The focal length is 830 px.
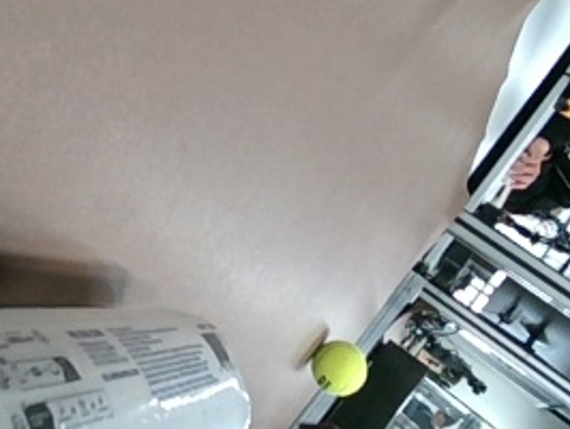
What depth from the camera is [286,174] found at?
1.392ft

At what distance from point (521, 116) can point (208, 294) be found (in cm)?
154.4

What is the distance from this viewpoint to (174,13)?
0.223 metres

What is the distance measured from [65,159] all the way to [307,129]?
0.651ft

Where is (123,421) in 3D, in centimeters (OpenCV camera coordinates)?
(-3.6, 4.5, 18.2)

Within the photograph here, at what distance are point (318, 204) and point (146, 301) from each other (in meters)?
0.201

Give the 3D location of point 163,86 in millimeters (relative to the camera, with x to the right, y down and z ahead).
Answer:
(-36, -38, 245)

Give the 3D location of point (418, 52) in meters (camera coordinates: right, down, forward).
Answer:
(0.079, -0.098, 0.508)

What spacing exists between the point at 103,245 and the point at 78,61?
0.097 metres

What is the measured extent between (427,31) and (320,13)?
0.615 feet

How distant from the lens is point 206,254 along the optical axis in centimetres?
38.9

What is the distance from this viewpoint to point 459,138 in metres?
0.946

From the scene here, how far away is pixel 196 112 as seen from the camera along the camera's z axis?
27.8cm

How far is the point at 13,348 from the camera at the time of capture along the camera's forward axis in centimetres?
16.4

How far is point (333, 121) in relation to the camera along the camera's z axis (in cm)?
43.7

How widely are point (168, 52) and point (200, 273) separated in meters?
0.181

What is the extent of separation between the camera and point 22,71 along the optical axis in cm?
18.0

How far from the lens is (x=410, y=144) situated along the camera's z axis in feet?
2.282
